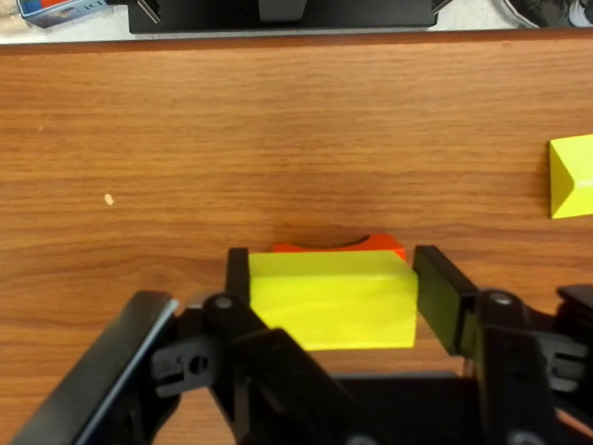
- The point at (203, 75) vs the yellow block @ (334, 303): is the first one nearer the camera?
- Nope.
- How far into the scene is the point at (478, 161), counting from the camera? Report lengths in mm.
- Looks like 234 millimetres.
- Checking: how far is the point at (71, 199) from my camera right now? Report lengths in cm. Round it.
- Its depth is about 23 centimetres.
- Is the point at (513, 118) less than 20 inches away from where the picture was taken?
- Yep.
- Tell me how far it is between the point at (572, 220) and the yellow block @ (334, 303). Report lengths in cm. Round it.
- It's about 15 centimetres.
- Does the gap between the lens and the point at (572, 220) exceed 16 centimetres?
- Yep.
